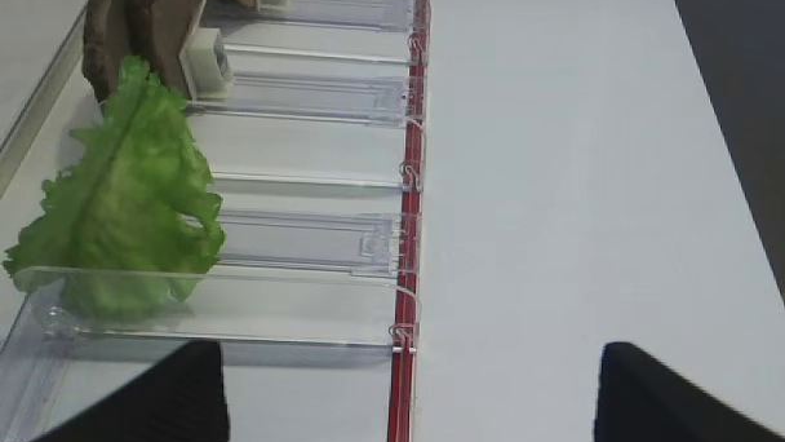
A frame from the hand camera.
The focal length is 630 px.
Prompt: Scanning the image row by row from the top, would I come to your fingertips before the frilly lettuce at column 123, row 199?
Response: no

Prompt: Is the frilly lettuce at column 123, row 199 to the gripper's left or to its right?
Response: left

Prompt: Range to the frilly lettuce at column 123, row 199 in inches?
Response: around 11.3 in

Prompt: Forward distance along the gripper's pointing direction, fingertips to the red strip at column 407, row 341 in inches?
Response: around 6.7 in

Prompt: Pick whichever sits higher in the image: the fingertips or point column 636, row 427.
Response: the fingertips

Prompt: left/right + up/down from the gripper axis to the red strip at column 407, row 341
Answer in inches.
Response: 0.1 in to the left, 3.7 in down

